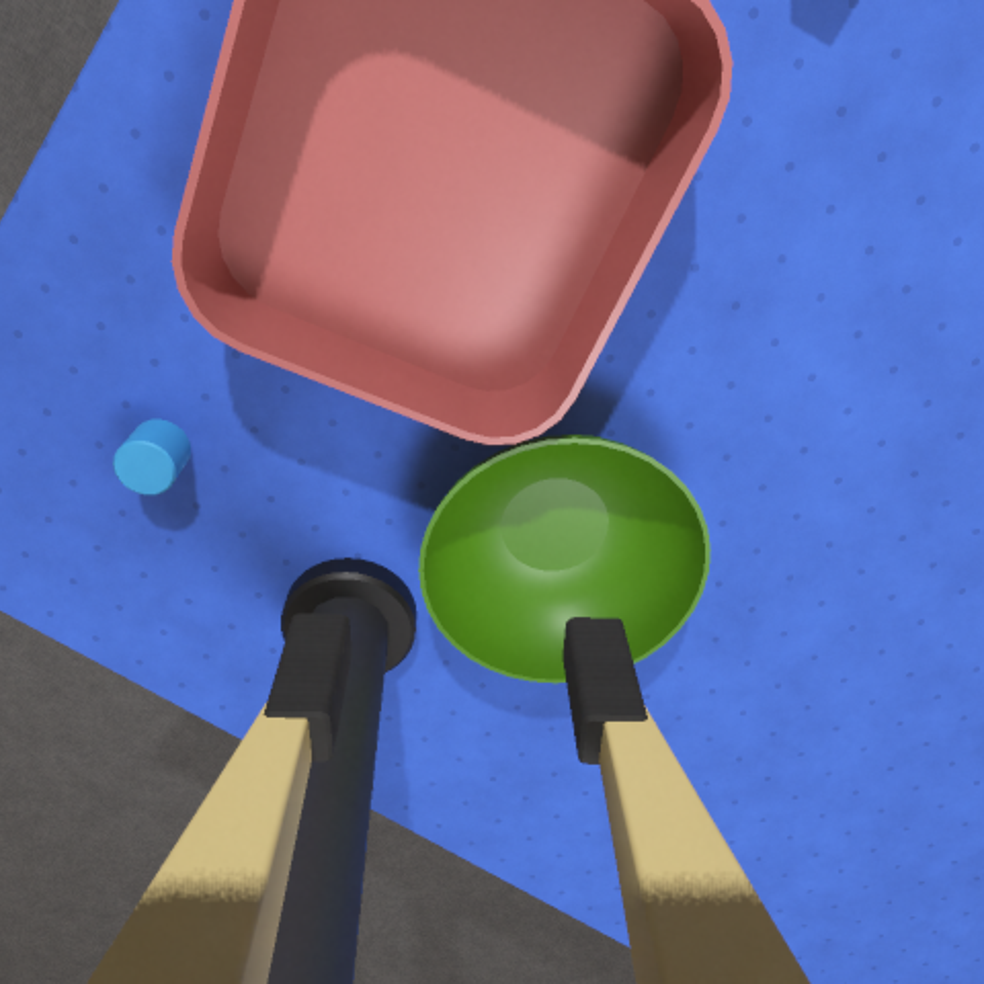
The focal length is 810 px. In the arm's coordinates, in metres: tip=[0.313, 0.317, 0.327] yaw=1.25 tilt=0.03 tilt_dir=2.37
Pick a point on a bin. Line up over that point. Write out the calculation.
Bin: at (443, 191)
Where the gripper would land: (455, 211)
Offset right in the image ≈ -0.006 m
Offset up in the image ≈ 0.009 m
Image right, in the arm's axes = (cos(yaw), sin(yaw)) = (cos(1.25), sin(1.25)) = (0.315, 0.949)
Image up, in the arm's axes = (-sin(yaw), cos(yaw)) = (-0.949, 0.315)
Move = offset right · image right + offset up · image up = -0.006 · (0.315, 0.949) + 0.009 · (-0.949, 0.315) = (-0.010, -0.003) m
New position = tip + move = (0.313, 0.317) + (-0.010, -0.003) = (0.303, 0.314) m
Length of the move = √((-0.010)² + (-0.003)²) = 0.010 m
Lined up before moving (within 0.02 m)? 0.010 < 0.02, so yes
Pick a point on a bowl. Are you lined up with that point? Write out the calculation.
Bowl: at (562, 552)
Where the gripper would land: (455, 211)
Offset right in the image ≈ 0.072 m
Offset up in the image ≈ -0.212 m
Image right, in the arm's axes = (cos(yaw), sin(yaw)) = (cos(1.25), sin(1.25)) = (0.315, 0.949)
Image up, in the arm's axes = (-sin(yaw), cos(yaw)) = (-0.949, 0.315)
Move = offset right · image right + offset up · image up = 0.072 · (0.315, 0.949) + (-0.212) · (-0.949, 0.315) = (0.224, 0.002) m
New position = tip + move = (0.313, 0.317) + (0.224, 0.002) = (0.537, 0.319) m
Length of the move = √(0.224² + 0.002²) = 0.224 m
Lined up (within 0.02 m)? 0.224 ≥ 0.02, so no
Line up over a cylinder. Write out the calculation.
Cylinder: at (152, 458)
Where the gripper would land: (455, 211)
Offset right in the image ≈ -0.172 m
Offset up in the image ≈ -0.132 m
Image right, in the arm's axes = (cos(yaw), sin(yaw)) = (cos(1.25), sin(1.25)) = (0.315, 0.949)
Image up, in the arm's axes = (-sin(yaw), cos(yaw)) = (-0.949, 0.315)
Move = offset right · image right + offset up · image up = -0.172 · (0.315, 0.949) + (-0.132) · (-0.949, 0.315) = (0.071, -0.205) m
New position = tip + move = (0.313, 0.317) + (0.071, -0.205) = (0.384, 0.112) m
Length of the move = √(0.071² + (-0.205)²) = 0.217 m
Lined up before moving (within 0.02 m)? 0.217 ≥ 0.02, so no
